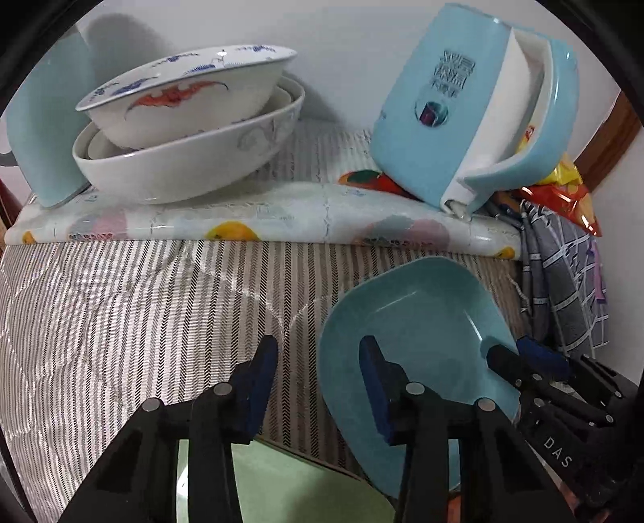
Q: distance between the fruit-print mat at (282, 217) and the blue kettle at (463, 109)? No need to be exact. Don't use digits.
One hundred fifty-nine millimetres
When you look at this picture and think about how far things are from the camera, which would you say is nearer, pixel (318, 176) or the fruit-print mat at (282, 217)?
The fruit-print mat at (282, 217)
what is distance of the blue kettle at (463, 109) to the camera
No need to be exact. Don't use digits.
One hundred twenty-six millimetres
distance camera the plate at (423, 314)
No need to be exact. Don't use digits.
One hundred fifty-six millimetres
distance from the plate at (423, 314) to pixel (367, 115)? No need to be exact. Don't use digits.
Two hundred fifty-five millimetres
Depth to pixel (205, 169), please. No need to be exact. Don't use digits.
One hundred twenty millimetres
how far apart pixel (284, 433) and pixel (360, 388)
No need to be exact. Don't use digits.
Fifty-one millimetres
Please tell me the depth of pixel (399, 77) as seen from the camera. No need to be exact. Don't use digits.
One hundred fifty-nine millimetres
